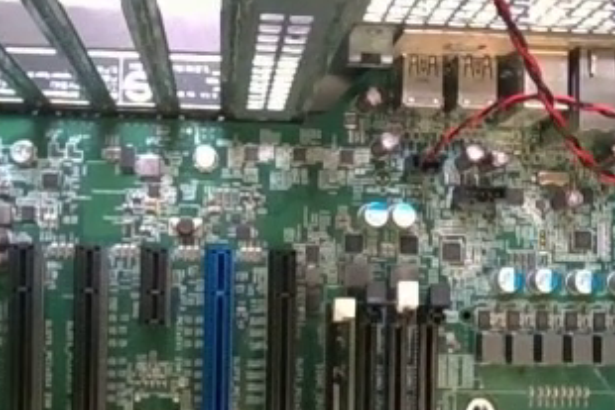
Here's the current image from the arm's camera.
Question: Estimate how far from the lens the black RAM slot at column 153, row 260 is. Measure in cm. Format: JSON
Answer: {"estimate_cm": 24.7}

